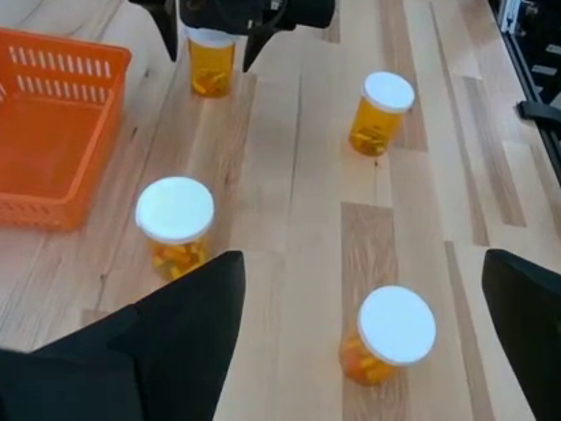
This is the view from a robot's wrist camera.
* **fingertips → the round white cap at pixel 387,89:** 0.290 m
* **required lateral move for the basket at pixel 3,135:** Left
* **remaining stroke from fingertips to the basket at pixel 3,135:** 0.238 m
